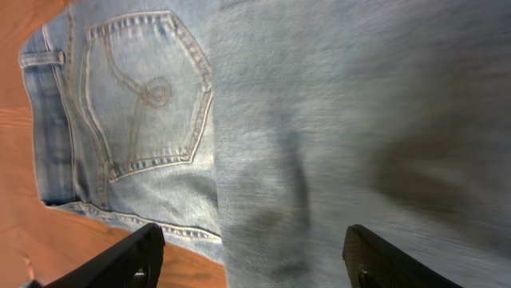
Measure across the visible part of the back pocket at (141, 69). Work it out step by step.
Actual size ≈ 12.3 cm
Opposite edges: (128, 15), (164, 164)
Apparent size = √((164 - 128)² + (164 - 15)²) = 153 px
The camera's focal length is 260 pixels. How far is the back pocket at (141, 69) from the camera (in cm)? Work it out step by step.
Distance = focal length · actual size / apparent size = 260 · 12.3 / 153 = 20.9 cm
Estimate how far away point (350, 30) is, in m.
0.120
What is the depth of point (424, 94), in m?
0.111
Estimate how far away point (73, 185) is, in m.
0.299
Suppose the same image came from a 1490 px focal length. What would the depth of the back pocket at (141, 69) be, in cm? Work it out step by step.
Distance = focal length · actual size / apparent size = 1490 · 12.3 / 153 = 119.8 cm
